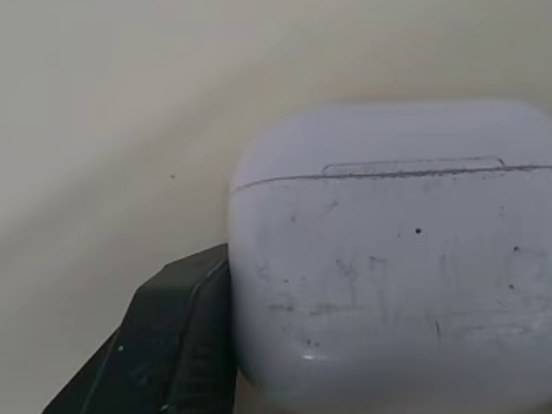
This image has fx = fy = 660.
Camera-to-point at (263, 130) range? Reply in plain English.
From the lens, the point at (263, 130) is about 94 mm away.
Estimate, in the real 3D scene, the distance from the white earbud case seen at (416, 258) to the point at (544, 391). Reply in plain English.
The estimated distance from the point at (544, 391) to the white earbud case seen at (416, 258) is 23 mm.
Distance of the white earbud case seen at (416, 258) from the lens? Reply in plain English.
The photo places the white earbud case seen at (416, 258) at a depth of 80 mm.
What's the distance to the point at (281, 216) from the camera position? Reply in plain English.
The estimated depth of the point at (281, 216) from the camera is 85 mm.
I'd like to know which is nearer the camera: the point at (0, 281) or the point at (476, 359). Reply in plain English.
Checking the point at (0, 281) against the point at (476, 359), the one with less depth is the point at (476, 359).
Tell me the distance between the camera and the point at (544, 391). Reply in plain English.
The point at (544, 391) is at a depth of 79 mm.
